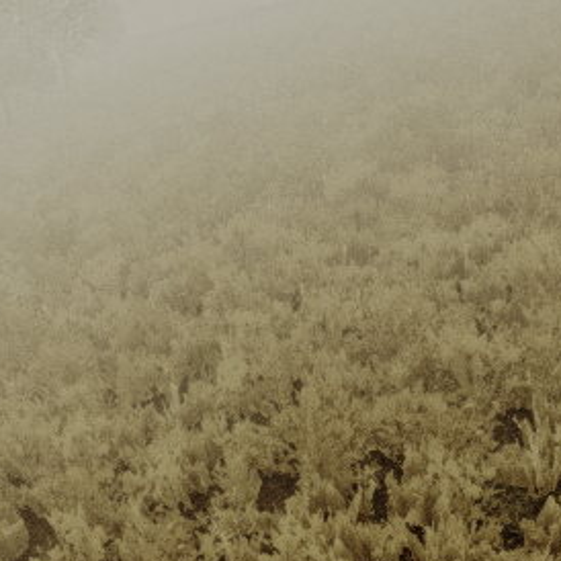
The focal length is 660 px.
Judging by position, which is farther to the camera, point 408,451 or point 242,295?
point 242,295

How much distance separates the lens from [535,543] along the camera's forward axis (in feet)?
12.1

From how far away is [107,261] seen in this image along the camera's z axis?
784 centimetres

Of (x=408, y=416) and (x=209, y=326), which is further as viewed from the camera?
(x=209, y=326)

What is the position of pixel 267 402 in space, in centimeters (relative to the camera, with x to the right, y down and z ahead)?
(-13, 101, 526)

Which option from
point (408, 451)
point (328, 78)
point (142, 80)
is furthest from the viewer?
point (142, 80)

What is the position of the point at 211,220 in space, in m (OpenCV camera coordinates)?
(-1.03, -0.80, 9.49)

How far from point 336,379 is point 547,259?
6.35 feet

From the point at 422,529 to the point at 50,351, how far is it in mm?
3744

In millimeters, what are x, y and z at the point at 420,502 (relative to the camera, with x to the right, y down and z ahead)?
(825, 1354, 3924)

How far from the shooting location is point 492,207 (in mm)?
7810

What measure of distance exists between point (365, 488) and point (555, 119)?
730 centimetres

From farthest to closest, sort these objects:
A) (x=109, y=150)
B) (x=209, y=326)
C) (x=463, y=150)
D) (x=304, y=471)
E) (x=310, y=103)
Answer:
(x=109, y=150)
(x=310, y=103)
(x=463, y=150)
(x=209, y=326)
(x=304, y=471)

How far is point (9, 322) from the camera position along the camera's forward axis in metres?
6.80

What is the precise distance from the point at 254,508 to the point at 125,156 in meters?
11.0

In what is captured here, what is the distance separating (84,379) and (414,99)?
8.45m

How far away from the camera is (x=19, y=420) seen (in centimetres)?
508

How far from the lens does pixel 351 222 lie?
797 cm

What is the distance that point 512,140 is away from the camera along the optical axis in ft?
31.5

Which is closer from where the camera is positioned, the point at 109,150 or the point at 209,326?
the point at 209,326

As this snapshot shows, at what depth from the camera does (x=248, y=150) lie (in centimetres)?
1227

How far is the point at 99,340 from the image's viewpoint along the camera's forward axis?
23.0 ft

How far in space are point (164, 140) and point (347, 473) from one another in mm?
10707
